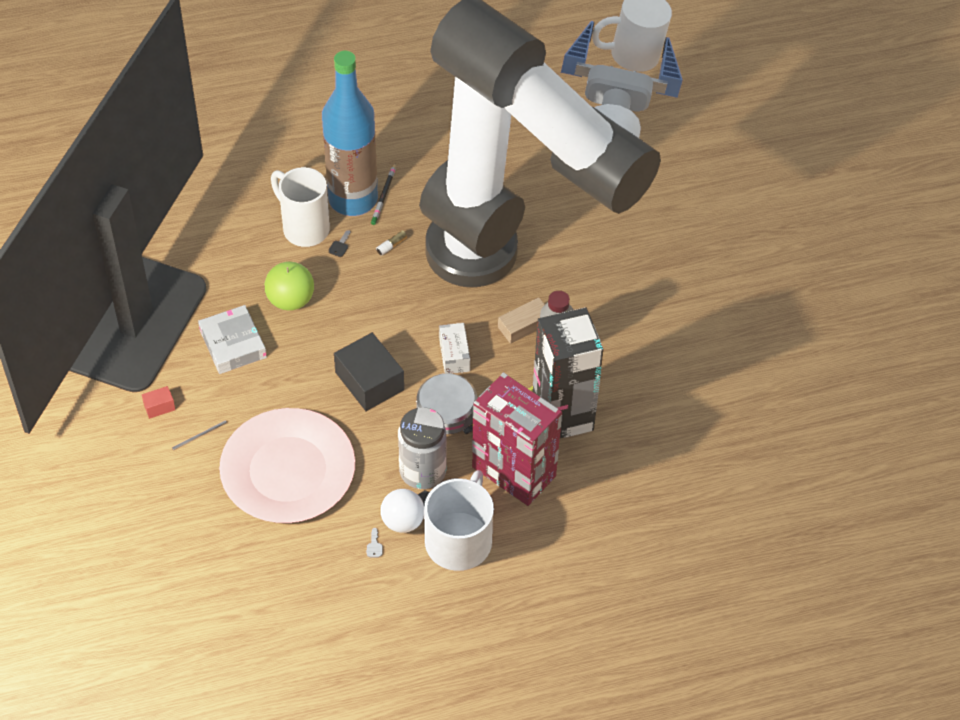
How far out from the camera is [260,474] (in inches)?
104.40

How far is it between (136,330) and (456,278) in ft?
1.539

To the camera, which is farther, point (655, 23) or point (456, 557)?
point (655, 23)

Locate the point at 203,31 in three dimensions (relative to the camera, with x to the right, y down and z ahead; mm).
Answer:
(-450, -534, 3138)

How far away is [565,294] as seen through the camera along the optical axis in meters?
2.691

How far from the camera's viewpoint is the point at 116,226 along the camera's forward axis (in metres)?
2.583

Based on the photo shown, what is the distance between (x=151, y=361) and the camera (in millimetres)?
2750

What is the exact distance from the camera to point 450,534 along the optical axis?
8.537ft

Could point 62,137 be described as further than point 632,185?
Yes

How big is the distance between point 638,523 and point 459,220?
0.504 meters

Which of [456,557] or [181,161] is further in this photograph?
[181,161]

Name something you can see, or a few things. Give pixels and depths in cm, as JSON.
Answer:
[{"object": "monitor", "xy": [102, 235], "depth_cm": 259.0}, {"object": "jar", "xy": [422, 448], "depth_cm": 256.0}]

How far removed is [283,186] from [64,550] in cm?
63.2

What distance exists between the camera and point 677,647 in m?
2.515

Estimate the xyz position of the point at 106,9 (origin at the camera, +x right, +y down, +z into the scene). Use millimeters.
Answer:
(-612, -575, 3163)

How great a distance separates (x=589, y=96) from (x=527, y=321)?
33.5 cm

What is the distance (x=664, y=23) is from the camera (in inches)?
110.21

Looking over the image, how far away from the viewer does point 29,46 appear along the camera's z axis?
3.113 metres
